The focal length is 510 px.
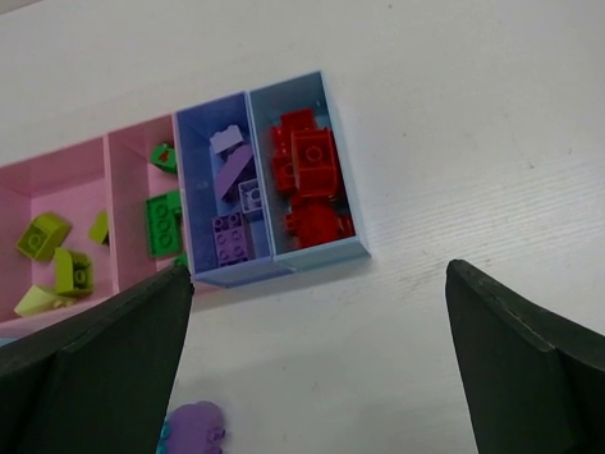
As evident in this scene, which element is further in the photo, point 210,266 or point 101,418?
point 210,266

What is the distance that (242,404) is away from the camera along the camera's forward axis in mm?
478

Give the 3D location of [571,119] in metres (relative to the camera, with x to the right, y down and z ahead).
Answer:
(0.255, -0.102, 0.458)

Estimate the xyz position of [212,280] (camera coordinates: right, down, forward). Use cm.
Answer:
(-7.8, 4.7, 45.5)

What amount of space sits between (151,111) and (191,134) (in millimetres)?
110

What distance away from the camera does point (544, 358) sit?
0.08 metres

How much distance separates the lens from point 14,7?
67.9 cm

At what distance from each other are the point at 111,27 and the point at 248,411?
0.48 m

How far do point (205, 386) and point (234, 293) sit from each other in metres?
0.09

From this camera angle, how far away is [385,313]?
462 mm

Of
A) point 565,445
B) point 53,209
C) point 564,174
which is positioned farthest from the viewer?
point 53,209

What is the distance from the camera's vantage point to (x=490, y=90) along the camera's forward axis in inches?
19.13

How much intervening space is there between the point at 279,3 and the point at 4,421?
0.58 metres

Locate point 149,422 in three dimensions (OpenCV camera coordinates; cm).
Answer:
(-3.5, 4.5, 12.0)

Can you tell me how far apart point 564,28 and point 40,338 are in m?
0.54

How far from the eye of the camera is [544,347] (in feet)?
0.27

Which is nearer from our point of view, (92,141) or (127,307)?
(127,307)

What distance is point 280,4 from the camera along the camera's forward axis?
0.57 m

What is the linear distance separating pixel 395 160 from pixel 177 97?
26.3cm

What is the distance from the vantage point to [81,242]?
56.2cm

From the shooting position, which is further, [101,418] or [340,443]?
[340,443]

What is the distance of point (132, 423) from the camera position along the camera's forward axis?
0.363 feet

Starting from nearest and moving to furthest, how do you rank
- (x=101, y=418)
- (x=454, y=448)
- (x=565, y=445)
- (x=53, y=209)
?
1. (x=565, y=445)
2. (x=101, y=418)
3. (x=454, y=448)
4. (x=53, y=209)
